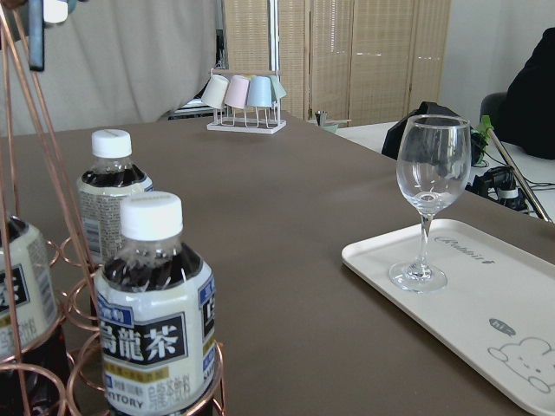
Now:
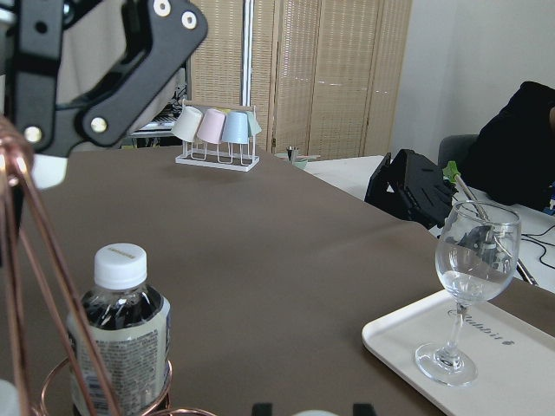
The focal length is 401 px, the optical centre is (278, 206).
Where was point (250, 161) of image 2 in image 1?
[275, 125]
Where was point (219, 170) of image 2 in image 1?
[246, 133]
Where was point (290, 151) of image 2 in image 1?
[318, 115]
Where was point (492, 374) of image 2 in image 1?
[461, 285]
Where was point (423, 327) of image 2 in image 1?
[406, 249]
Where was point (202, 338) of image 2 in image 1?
[201, 256]
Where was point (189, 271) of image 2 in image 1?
[200, 210]
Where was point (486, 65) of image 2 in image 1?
[541, 18]
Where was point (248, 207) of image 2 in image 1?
[266, 162]
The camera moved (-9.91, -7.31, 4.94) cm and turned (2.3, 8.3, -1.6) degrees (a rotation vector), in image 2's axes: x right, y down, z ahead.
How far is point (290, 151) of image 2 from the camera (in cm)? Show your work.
Same point in image 1: (318, 115)
Lens distortion: small
With the camera's turn undone = (318, 115) rotated by (-2.3, -8.3, 1.6) degrees = (262, 132)
Disparity in x = 262 - 290 = -28 px
Pixels from centre = 262 - 278 = -16 px
Depth = (focal length * move right - pixels from centre * move ahead) / disparity = (401 * (-9.91) - (-16) * 4.94) / (-28) = (-3973.91 - (-79.04)) / (-28) = -3894.87 / (-28) = 139.1 cm
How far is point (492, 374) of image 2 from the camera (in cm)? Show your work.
Same point in image 1: (461, 285)
Lens distortion: small
With the camera's turn undone = (461, 285) rotated by (-2.3, -8.3, 1.6) degrees = (394, 301)
Disparity in x = 394 - 492 = -98 px
Pixels from centre = 394 - 278 = 116 px
Depth = (focal length * move right - pixels from centre * move ahead) / disparity = (401 * (-9.91) - 116 * 4.94) / (-98) = (-3973.91 - 573.04) / (-98) = -4546.95 / (-98) = 46.4 cm
